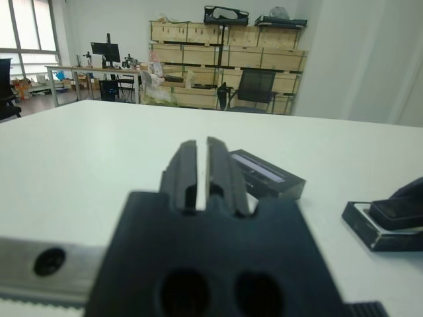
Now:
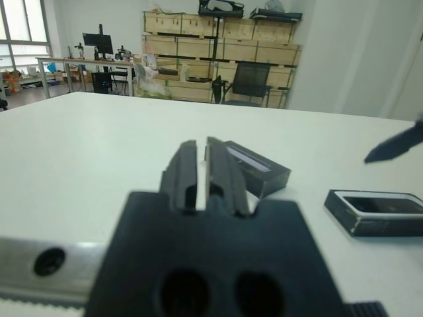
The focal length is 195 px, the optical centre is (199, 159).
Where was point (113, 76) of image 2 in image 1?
[120, 84]
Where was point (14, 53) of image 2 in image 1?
[24, 61]
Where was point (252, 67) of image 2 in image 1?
[257, 73]
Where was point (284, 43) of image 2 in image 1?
[289, 50]
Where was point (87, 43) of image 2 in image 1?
[95, 52]
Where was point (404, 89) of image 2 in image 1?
[412, 94]
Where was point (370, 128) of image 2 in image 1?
[381, 135]
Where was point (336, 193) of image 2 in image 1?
[355, 205]
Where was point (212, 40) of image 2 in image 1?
[217, 48]
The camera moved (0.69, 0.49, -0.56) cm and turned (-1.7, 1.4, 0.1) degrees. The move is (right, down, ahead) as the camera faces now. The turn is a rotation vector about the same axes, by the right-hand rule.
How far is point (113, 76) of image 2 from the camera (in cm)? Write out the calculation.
Same point in image 1: (120, 84)
Lens distortion: small
With the camera's turn undone = (120, 84) rotated by (1.7, -1.4, -0.1) degrees = (113, 77)
Parallax in y = 77 − 76 = 1 px, too small to triangulate
Depth ≈ 350.3 cm
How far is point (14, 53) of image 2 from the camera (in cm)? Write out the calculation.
Same point in image 1: (24, 61)
Lens distortion: too large to triangulate
Depth ≈ 341.0 cm
